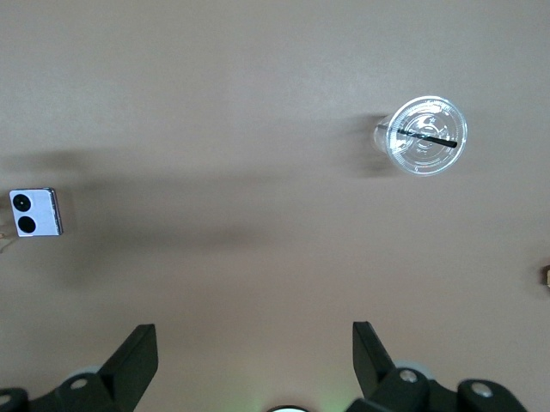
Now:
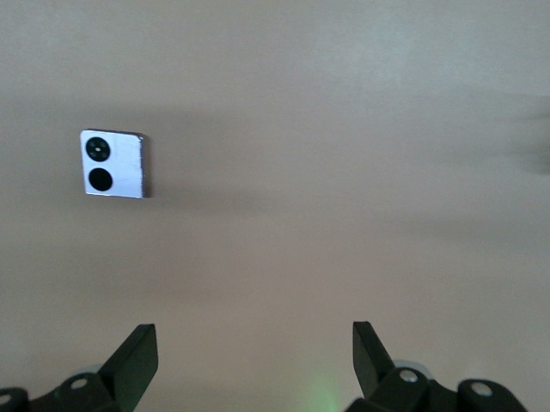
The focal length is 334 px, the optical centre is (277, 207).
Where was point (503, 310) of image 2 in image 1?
[374, 299]
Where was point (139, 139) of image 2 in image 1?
[50, 192]
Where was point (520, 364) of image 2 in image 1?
[408, 349]
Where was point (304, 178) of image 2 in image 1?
[175, 206]
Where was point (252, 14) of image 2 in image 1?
[112, 95]
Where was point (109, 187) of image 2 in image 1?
[34, 229]
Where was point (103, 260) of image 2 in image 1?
[41, 287]
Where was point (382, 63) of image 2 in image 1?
[211, 113]
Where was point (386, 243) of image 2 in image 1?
[253, 250]
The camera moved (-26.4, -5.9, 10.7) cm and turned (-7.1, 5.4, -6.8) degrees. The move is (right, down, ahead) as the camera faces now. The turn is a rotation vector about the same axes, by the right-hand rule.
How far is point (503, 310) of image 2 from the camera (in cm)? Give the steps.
Same point in image 1: (374, 299)
Lens distortion: small
With the camera's turn undone = (374, 299) rotated by (7.1, -5.4, 6.8) degrees = (330, 263)
Disparity in x = 330 - 503 = -173 px
Pixels from centre = 330 - 277 = 53 px
Depth = (focal length × move right - pixels from centre × move ahead) / disparity = (334 × (-26.4) - 53 × 10.7) / (-173) = (-8817.6 - 567.1) / (-173) = -9384.7 / (-173) = 54.2 cm
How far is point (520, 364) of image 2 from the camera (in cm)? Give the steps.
Same point in image 1: (408, 349)
Lens distortion: small
With the camera's turn undone = (408, 349) rotated by (7.1, -5.4, 6.8) degrees = (354, 311)
Disparity in x = 354 - 520 = -166 px
Pixels from centre = 354 - 277 = 77 px
Depth = (focal length × move right - pixels from centre × move ahead) / disparity = (334 × (-26.4) - 77 × 10.7) / (-166) = (-8817.6 - 823.9) / (-166) = -9641.5 / (-166) = 58.1 cm
